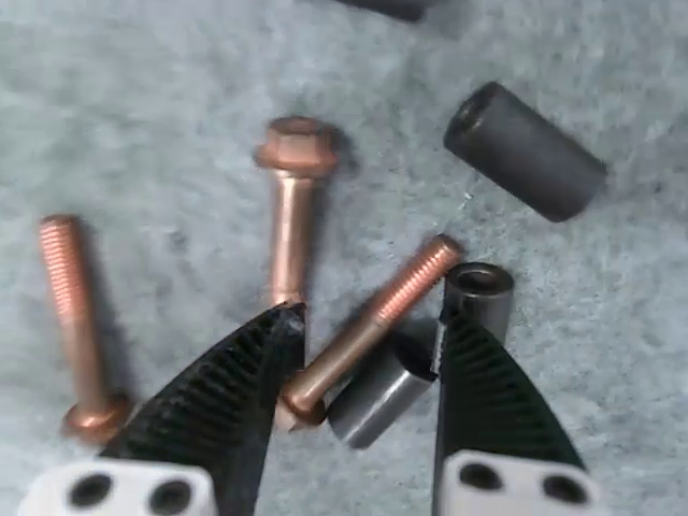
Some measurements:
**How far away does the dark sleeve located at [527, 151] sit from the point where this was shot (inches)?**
4.3 inches or so.

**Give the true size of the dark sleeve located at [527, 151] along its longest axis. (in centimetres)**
Maybe 3.7 centimetres.

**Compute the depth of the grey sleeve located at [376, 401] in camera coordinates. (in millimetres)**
144 millimetres, roughly.

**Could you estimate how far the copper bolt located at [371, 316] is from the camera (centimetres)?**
14.0 centimetres from the camera.

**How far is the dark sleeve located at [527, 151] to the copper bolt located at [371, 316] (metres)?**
Just about 0.061 metres.

